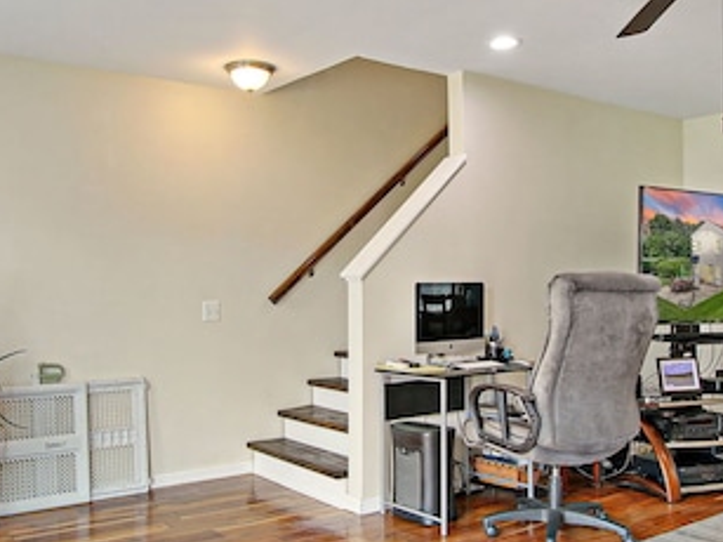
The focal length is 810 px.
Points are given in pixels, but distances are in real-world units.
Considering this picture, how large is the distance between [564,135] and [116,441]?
3249 mm

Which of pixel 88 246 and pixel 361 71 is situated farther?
pixel 361 71

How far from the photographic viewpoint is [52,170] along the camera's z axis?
14.0 feet

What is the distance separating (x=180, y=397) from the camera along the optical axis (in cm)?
466

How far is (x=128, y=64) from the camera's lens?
4332 millimetres

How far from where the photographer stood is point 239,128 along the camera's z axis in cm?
487

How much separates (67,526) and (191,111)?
2348 millimetres

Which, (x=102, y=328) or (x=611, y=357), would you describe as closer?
(x=611, y=357)

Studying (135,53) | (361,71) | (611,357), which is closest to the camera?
(611,357)

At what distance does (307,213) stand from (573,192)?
170 cm

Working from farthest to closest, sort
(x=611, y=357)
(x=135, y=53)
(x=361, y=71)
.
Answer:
(x=361, y=71) > (x=135, y=53) > (x=611, y=357)

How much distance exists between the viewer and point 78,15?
357cm

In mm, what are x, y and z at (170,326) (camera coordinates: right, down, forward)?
(-1097, 318, 4647)

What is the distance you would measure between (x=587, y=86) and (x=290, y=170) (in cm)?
189

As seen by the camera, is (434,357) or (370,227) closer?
(434,357)

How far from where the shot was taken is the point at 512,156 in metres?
4.83

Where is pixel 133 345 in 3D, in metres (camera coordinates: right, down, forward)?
(-1.28, 0.41, 4.52)

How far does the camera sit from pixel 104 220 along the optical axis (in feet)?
14.5

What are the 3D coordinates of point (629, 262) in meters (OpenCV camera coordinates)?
(1.83, -0.06, 5.56)

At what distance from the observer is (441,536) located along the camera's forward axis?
12.1ft

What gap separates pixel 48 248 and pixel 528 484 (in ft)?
9.04

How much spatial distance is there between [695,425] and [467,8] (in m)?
2.68

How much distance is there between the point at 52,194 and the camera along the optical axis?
4.27 metres
